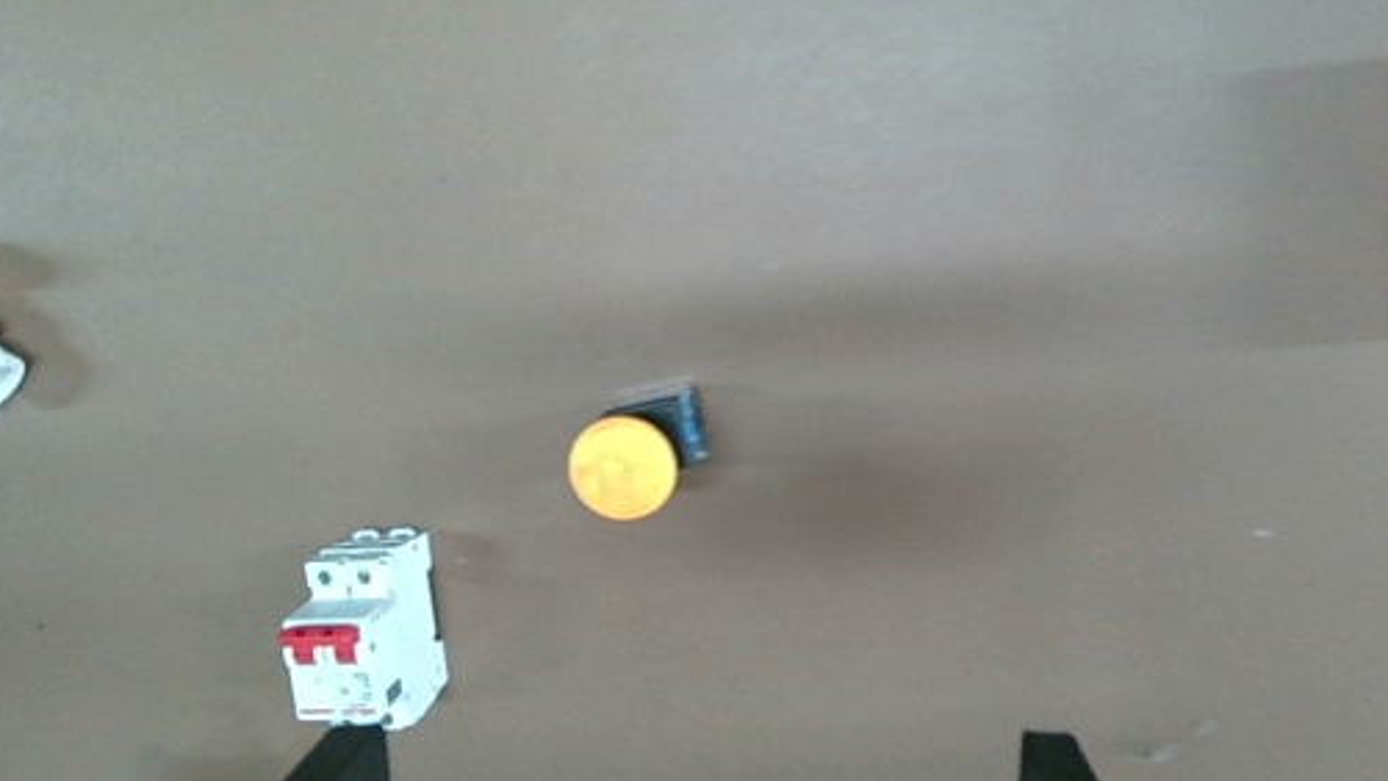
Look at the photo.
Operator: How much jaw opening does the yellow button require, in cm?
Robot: 4cm
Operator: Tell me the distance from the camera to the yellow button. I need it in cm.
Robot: 39cm
